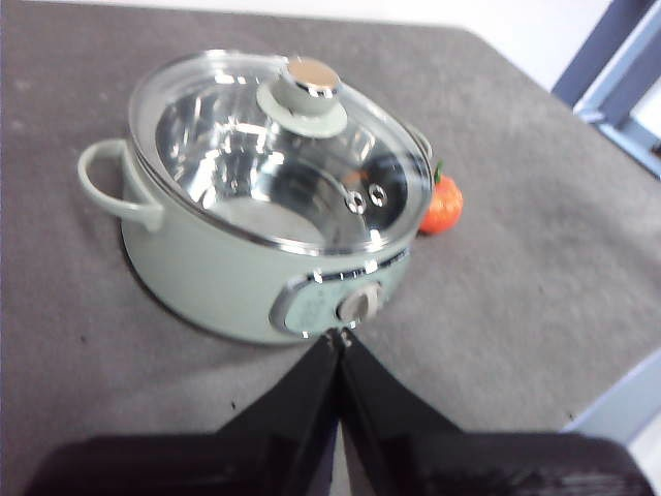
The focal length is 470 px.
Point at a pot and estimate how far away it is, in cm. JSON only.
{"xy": [272, 207], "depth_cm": 49.8}
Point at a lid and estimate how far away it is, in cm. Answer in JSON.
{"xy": [238, 152], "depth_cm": 45.4}
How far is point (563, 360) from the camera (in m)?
0.50
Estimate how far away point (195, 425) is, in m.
0.34
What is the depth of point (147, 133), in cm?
33.0
